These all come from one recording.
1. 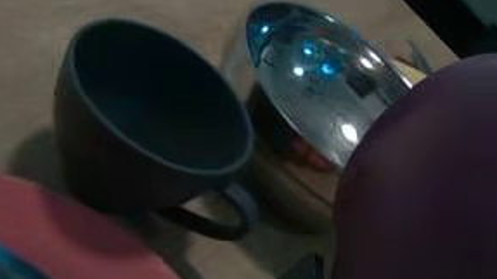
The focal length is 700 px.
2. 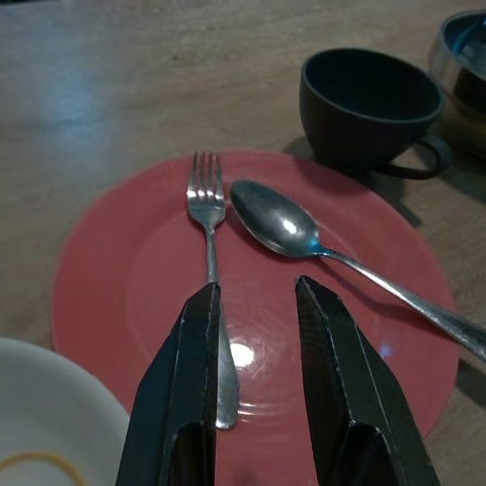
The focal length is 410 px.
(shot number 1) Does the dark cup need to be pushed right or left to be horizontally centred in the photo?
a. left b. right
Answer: b. right
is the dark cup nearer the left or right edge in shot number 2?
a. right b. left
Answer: a. right
